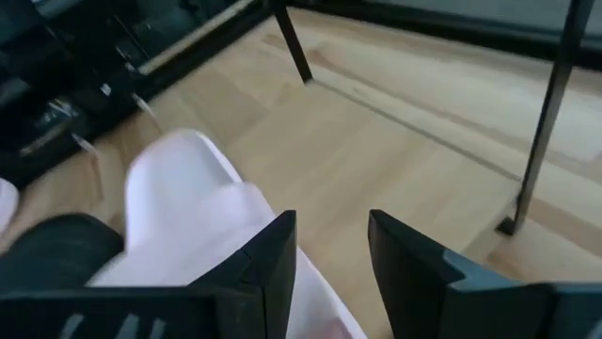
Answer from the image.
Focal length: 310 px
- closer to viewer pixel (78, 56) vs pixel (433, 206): pixel (433, 206)
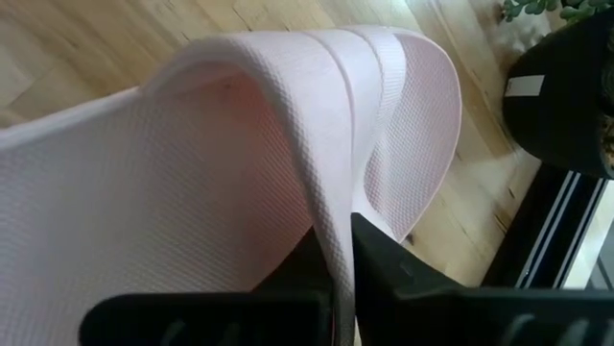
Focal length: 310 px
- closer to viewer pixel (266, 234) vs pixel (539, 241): pixel (266, 234)
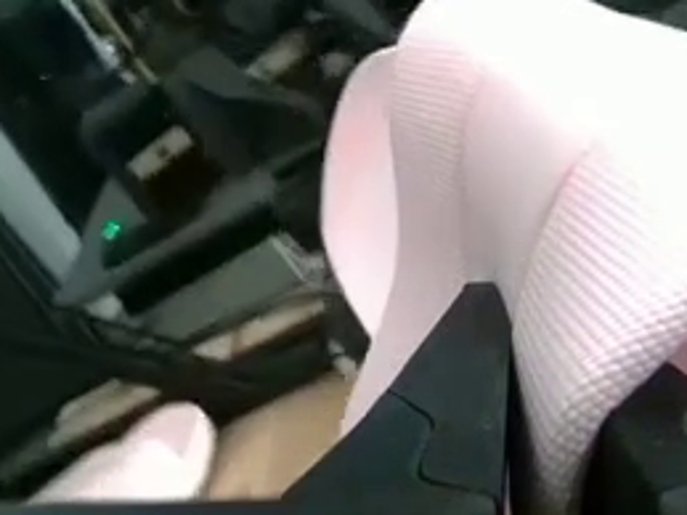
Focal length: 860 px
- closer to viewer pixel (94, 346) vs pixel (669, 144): pixel (669, 144)
